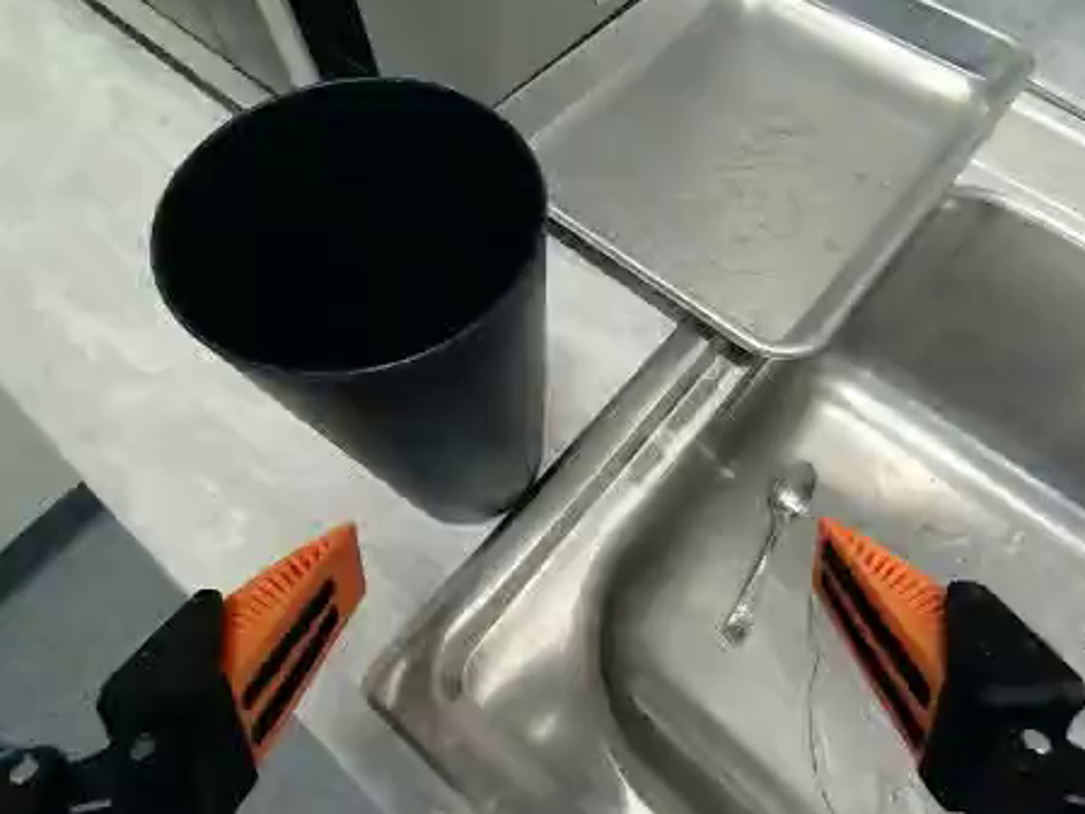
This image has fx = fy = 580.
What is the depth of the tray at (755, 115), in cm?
38.0
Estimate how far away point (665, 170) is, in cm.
35.7
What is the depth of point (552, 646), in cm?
25.1
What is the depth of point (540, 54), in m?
0.342
